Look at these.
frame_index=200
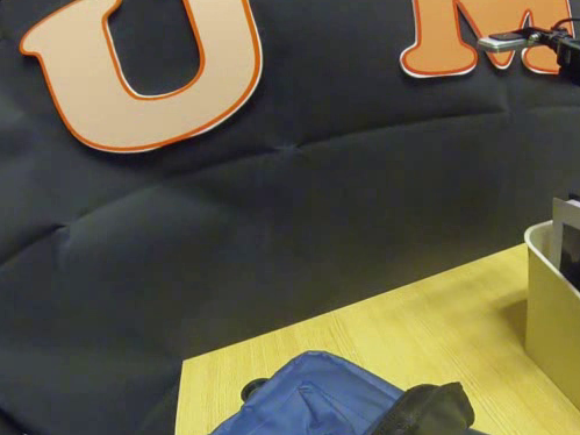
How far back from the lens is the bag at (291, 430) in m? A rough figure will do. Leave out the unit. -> 0.31
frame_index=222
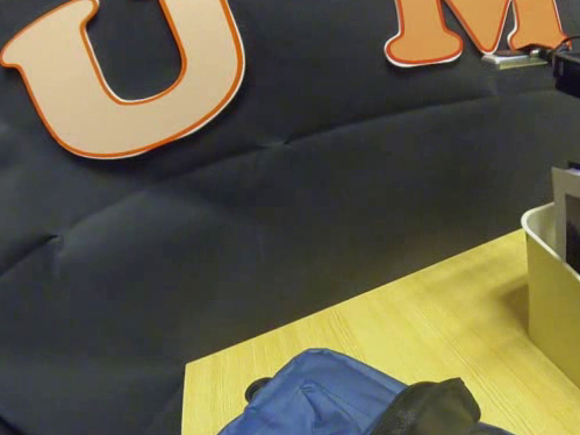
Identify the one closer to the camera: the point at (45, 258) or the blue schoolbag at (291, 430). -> blue schoolbag at (291, 430)
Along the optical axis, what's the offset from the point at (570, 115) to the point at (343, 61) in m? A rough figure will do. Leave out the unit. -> -0.10
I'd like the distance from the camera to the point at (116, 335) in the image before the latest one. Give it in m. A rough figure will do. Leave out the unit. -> 0.56
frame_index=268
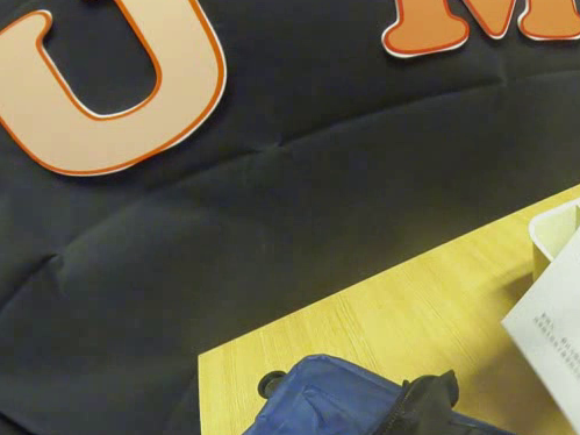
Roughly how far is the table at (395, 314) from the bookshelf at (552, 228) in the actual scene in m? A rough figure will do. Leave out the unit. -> 0.29
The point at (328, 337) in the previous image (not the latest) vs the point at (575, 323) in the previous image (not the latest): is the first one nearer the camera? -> No.
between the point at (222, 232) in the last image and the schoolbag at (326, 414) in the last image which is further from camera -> point at (222, 232) in the last image
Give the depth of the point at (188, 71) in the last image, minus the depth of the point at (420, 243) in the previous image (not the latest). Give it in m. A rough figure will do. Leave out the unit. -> -0.24
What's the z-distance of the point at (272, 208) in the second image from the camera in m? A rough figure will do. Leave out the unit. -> 0.54
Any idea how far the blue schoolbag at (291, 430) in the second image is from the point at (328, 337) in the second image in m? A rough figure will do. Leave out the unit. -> 0.27
